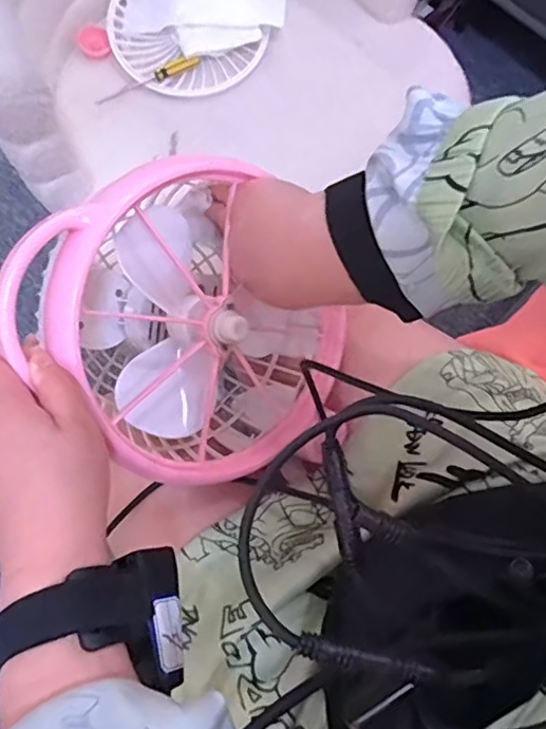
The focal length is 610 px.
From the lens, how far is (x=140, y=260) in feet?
1.30

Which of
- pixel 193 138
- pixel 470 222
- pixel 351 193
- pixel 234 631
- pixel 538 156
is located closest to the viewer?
pixel 538 156

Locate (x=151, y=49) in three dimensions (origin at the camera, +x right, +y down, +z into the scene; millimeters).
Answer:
(-140, -364, 695)

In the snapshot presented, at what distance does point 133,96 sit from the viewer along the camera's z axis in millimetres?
689

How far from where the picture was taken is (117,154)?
67.5 cm

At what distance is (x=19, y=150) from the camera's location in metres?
0.56

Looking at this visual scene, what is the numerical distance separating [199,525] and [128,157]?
43.1 centimetres

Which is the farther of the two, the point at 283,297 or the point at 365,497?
the point at 365,497

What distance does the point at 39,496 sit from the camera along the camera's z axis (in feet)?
0.95

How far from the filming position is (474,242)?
26.7 centimetres

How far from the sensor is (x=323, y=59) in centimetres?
71.9

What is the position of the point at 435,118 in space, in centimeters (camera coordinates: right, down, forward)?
(7.5, -11.3, 28.0)

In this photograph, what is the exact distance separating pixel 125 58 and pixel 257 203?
0.45 meters

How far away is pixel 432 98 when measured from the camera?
0.950 feet

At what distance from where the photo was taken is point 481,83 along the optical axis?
4.031 ft

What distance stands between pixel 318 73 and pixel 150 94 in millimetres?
199

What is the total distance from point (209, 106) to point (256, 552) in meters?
0.51

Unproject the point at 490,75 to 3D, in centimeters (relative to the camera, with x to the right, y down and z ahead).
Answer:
(43.9, -58.4, 123.1)

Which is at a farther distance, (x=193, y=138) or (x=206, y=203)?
(x=193, y=138)

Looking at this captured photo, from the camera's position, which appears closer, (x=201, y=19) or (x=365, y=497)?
(x=365, y=497)

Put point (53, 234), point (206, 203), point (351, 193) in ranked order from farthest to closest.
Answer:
point (206, 203)
point (53, 234)
point (351, 193)

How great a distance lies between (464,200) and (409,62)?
0.54 meters

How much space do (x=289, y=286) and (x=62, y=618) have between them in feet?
0.67
